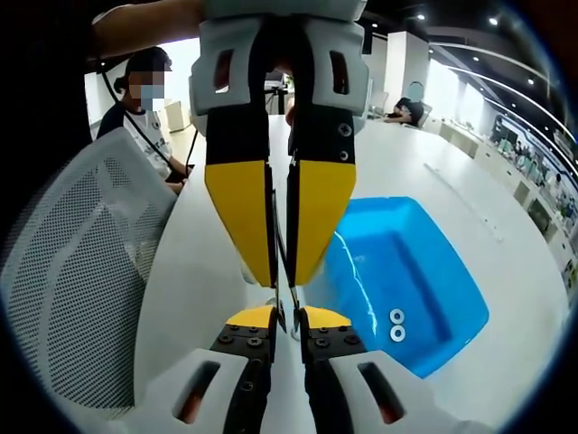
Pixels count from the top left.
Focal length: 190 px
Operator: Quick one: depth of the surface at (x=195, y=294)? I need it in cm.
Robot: About 15.8 centimeters.
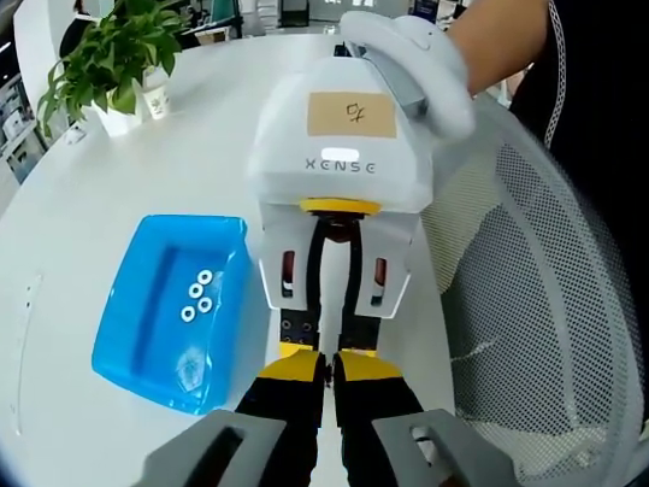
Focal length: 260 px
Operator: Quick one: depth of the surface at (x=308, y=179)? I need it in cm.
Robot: About 6.6 centimeters.
